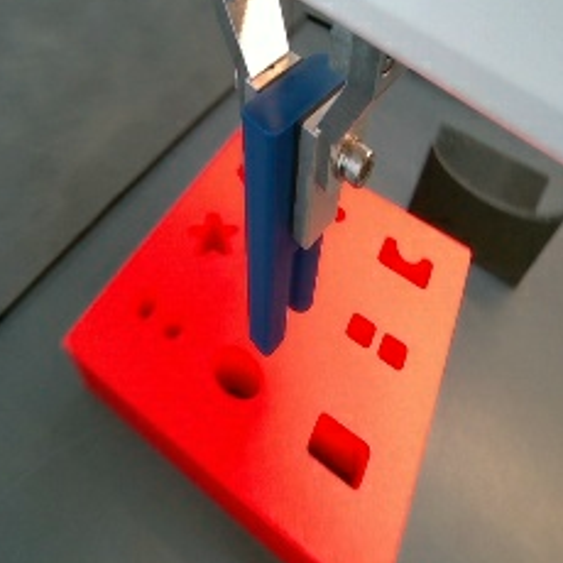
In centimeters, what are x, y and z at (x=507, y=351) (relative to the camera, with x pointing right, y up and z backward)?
(20.1, -4.7, -34.6)

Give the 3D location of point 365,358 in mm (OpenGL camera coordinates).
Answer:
(59, -40, -270)

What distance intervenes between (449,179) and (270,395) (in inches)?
9.21

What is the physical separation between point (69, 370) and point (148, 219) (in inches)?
5.25

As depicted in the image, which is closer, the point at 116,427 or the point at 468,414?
the point at 116,427

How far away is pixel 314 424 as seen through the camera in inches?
9.59

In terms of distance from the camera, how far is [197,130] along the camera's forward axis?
1.470ft

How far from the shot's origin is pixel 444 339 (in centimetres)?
28.4

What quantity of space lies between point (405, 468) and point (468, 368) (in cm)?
13.3

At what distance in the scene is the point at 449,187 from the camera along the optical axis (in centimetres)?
36.4

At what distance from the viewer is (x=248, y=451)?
23.1cm

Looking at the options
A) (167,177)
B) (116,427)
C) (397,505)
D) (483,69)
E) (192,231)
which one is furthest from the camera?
(167,177)

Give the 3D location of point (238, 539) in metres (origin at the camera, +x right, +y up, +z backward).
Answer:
(-0.028, -0.129, -0.253)

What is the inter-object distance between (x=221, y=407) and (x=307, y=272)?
0.100 metres

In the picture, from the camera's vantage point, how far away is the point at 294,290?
0.629 ft

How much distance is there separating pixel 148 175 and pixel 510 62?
392 millimetres

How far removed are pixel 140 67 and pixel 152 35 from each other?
0.108ft

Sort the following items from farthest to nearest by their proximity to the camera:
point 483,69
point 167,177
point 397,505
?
point 167,177 > point 397,505 > point 483,69

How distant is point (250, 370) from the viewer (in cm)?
26.8

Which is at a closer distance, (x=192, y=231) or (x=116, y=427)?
(x=116, y=427)

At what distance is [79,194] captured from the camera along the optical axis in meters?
0.350

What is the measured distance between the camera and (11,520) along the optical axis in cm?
24.2

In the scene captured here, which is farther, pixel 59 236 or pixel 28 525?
pixel 59 236
